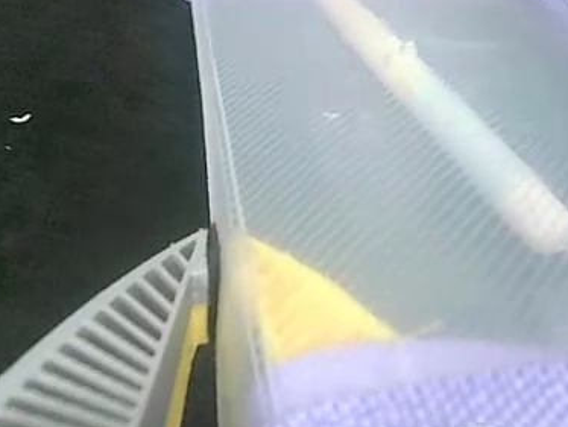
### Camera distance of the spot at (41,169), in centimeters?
24.9 centimeters.

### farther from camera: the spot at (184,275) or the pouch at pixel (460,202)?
The pouch at pixel (460,202).

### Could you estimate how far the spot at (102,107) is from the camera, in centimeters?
25.2 centimeters.

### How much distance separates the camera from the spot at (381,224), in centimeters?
21.5 centimeters.

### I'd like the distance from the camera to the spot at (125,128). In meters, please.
0.253 meters.

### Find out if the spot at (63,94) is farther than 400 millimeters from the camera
Nope.

